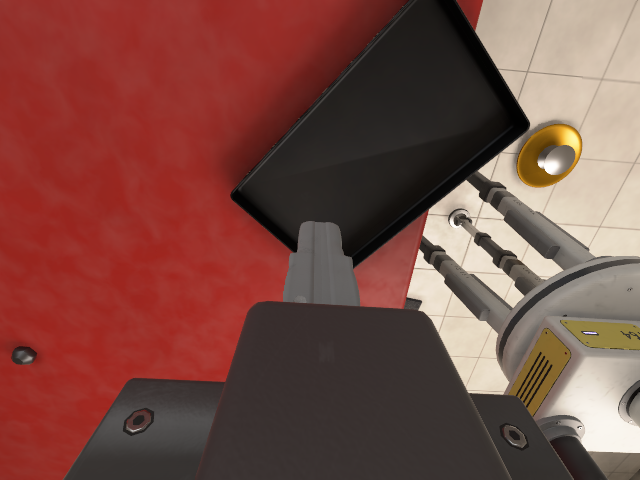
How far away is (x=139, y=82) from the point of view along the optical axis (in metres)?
0.392

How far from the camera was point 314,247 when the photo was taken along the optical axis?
0.136 meters

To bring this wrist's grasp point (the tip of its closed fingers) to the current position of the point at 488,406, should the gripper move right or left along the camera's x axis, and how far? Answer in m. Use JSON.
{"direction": "right", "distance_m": 0.034}

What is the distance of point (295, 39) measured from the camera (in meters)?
0.373

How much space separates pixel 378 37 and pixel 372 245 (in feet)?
0.934

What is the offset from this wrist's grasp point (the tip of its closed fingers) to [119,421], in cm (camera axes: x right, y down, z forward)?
(-3.4, 3.4, -11.7)

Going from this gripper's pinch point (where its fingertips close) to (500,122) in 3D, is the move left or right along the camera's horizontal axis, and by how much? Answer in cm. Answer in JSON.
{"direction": "right", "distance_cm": 25.2}

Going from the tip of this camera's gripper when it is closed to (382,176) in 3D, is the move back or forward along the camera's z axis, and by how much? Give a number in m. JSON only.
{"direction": "forward", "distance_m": 0.280}

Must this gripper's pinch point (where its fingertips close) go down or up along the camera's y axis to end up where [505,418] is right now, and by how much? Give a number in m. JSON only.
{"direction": "down", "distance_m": 0.037}

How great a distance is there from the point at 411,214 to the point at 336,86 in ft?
0.700

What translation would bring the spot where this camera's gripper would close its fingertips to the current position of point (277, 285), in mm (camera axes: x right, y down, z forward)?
(-76, 85, 370)

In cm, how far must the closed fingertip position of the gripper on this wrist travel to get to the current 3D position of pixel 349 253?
34.3

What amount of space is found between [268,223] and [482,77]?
1.167ft

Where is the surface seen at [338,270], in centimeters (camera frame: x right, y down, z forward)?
(0.7, 1.2, 12.0)

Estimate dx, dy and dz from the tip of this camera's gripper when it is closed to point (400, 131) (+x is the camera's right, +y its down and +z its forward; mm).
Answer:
(114, -150, 251)

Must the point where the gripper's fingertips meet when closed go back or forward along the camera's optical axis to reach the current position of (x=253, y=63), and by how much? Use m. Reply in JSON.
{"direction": "forward", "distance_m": 0.215}

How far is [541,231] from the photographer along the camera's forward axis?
66.5 centimetres

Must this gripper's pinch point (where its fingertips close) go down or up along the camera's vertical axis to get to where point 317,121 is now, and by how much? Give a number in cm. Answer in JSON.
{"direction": "up", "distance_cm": 16.2}

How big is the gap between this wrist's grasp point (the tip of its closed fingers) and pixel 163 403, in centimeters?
12.2

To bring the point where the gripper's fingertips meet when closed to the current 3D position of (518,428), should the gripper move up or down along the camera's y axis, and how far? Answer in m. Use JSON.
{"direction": "down", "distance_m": 0.038}
